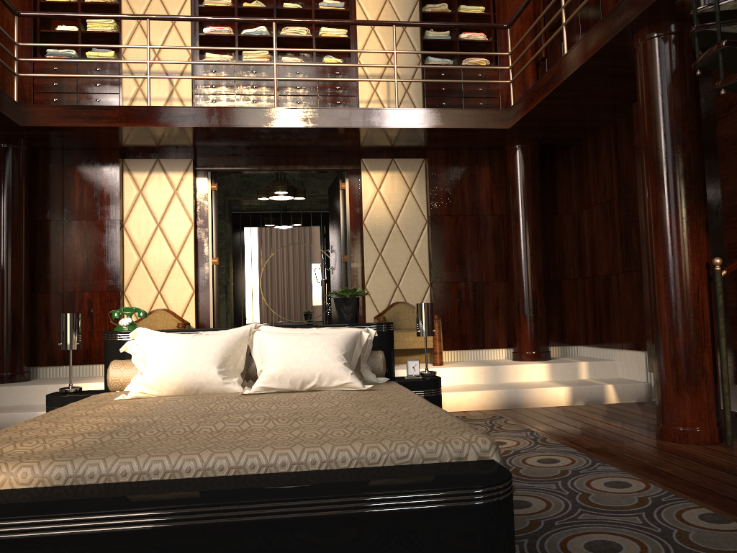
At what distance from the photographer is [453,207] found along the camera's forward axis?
19.1 ft

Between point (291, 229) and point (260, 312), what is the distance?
1060 millimetres

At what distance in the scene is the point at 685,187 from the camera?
10.8 feet

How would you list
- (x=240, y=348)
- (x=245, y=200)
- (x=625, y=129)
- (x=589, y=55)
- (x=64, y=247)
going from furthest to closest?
1. (x=245, y=200)
2. (x=64, y=247)
3. (x=625, y=129)
4. (x=589, y=55)
5. (x=240, y=348)

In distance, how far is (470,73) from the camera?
6.08m

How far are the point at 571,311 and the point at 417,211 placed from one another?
169cm

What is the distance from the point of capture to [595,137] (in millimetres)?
5447

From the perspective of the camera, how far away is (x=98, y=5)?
5.81 m

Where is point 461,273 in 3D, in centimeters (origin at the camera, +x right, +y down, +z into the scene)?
(84, -3, 577)

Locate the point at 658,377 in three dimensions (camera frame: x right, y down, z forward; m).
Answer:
(1.53, 0.54, 3.38)

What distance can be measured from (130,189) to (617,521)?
4.78 meters

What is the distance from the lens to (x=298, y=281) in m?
7.60

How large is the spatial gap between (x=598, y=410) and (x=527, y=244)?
63.9 inches

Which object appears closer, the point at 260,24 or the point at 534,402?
the point at 534,402

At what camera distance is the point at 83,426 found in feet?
6.33

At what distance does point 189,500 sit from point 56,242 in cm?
470

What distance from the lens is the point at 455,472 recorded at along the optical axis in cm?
147

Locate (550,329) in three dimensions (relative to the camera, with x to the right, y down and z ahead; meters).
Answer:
(1.67, 0.48, 5.84)

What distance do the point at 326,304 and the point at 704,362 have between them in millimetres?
4898

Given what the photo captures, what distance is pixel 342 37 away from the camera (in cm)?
603

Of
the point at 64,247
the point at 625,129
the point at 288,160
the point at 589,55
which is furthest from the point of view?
the point at 288,160

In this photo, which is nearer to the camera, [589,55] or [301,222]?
[589,55]

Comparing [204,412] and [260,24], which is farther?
[260,24]
